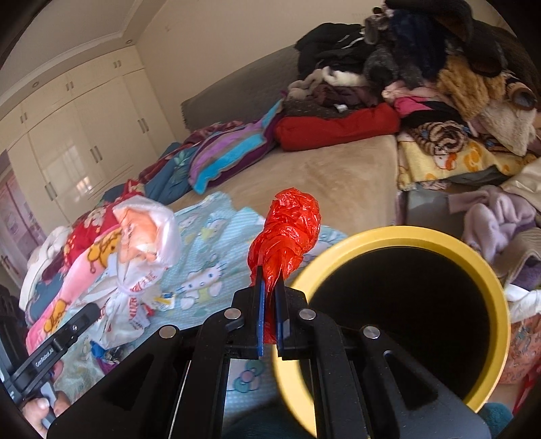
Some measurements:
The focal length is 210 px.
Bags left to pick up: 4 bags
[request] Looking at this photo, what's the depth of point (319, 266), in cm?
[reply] roughly 23.6 cm
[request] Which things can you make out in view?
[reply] I can make out a red plastic bag, a clear plastic bag, a yellow-rimmed round object, a striped pillow, patterned bedding, piles of clothes and pale cupboards.
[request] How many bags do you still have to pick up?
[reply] 4 bags.
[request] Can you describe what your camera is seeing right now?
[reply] I see a cluttered bedroom with a bed, heaps of clothes and bedding, a wall of pale cupboards, and a red plastic bag and a yellow-rimmed round object in front of my black gripper parts.
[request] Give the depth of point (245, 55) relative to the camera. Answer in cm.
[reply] roughly 142.8 cm
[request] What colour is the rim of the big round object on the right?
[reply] Its rim is yellow.
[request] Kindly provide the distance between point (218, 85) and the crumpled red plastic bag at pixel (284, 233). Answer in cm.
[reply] roughly 201.4 cm
